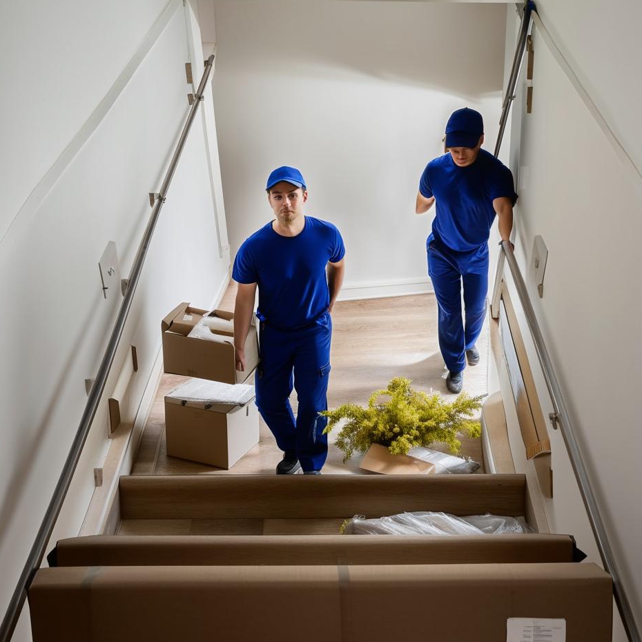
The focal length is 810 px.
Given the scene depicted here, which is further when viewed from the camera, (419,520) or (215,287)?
(215,287)

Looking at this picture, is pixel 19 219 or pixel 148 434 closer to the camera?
pixel 19 219

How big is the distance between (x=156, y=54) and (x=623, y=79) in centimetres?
252

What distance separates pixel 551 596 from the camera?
193 centimetres

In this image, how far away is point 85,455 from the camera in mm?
3061

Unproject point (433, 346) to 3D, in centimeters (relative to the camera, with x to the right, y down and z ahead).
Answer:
(73, 16, 527)

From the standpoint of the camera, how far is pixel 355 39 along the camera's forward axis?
574cm

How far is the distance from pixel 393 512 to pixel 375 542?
1.09 m

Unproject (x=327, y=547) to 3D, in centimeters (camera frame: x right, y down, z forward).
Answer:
(2, 62, 223)

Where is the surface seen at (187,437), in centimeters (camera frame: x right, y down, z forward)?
(-62, 54, 379)

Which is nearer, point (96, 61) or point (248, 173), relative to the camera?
point (96, 61)

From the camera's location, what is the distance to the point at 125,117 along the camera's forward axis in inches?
139

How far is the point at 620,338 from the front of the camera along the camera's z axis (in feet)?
7.61

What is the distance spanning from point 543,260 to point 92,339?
1.86 meters

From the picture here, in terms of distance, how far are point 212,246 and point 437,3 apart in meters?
2.31

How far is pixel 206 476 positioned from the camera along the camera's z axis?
10.9ft

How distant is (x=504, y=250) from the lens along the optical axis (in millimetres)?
3553

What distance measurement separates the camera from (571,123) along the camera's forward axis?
3.01 metres

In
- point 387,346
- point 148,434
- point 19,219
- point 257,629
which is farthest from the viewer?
point 387,346

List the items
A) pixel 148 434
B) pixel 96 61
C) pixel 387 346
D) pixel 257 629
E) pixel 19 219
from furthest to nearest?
pixel 387 346 > pixel 148 434 > pixel 96 61 > pixel 19 219 > pixel 257 629

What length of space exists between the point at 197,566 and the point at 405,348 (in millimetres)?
3379

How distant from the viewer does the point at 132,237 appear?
3.70 meters

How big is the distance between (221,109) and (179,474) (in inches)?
130
